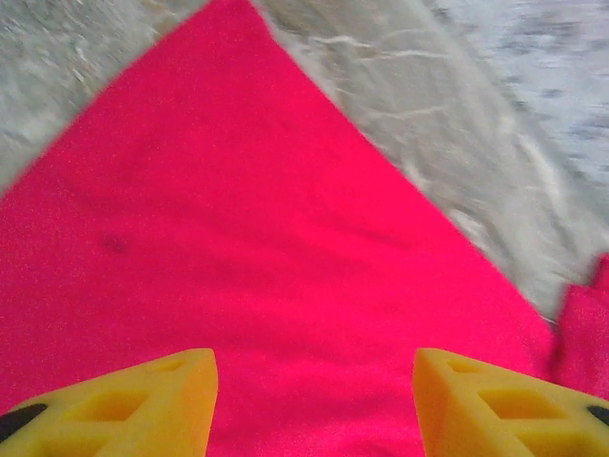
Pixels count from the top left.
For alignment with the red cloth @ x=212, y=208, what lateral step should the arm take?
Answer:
5.2 centimeters to the left
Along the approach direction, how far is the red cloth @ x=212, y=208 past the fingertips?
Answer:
Approximately 10.7 centimeters
